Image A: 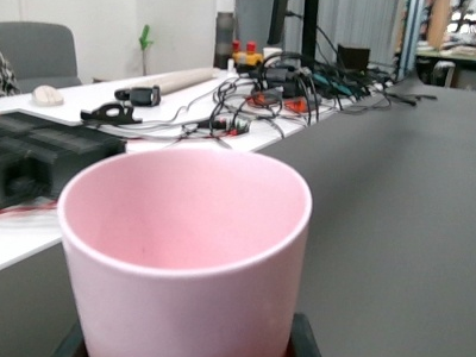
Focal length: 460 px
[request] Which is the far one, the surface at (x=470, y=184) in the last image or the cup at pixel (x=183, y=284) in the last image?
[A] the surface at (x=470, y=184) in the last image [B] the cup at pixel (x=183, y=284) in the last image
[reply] A
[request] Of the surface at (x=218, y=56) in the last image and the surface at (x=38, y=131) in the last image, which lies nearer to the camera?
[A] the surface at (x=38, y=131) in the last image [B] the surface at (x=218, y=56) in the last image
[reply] A
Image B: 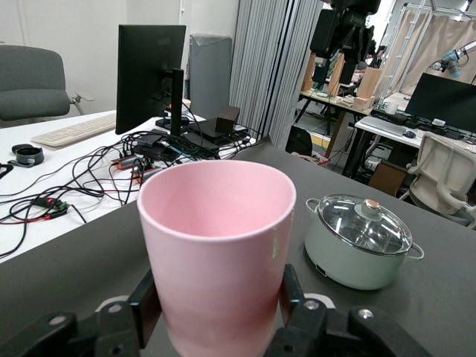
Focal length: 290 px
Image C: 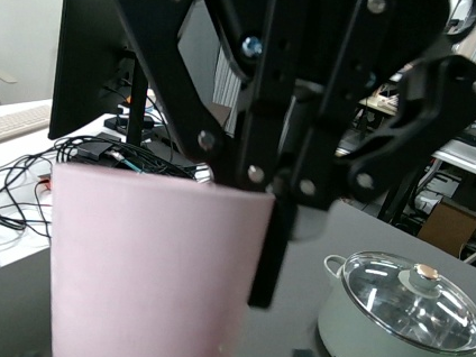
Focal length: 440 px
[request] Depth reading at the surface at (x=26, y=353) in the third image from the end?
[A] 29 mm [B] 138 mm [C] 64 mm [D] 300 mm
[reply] D
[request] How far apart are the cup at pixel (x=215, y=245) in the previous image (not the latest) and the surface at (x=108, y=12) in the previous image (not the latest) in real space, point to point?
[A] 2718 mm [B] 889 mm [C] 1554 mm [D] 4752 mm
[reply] A
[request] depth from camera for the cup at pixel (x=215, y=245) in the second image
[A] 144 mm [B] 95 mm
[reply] B
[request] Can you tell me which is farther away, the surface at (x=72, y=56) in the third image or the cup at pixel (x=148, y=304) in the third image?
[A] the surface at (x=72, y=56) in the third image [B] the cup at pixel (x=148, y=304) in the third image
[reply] A
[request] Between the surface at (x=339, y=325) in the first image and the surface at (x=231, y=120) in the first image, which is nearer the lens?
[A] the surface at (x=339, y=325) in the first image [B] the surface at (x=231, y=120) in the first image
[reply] A
